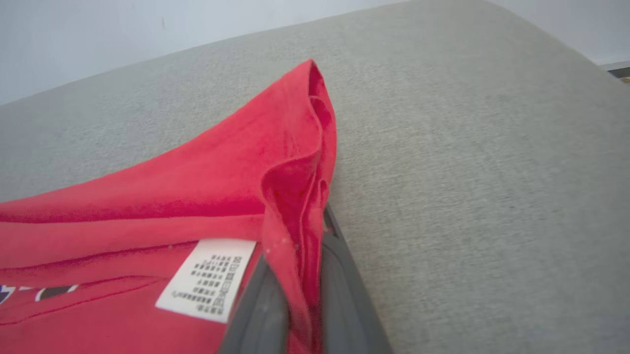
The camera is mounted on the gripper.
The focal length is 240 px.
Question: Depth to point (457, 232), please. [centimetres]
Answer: Estimated at 11.9 cm.

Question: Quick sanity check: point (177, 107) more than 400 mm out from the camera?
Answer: No.

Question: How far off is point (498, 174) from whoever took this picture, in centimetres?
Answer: I'd estimate 13.3 cm.

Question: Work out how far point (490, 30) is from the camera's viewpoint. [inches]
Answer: Around 8.9 in.

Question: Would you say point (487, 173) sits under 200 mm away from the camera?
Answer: Yes.

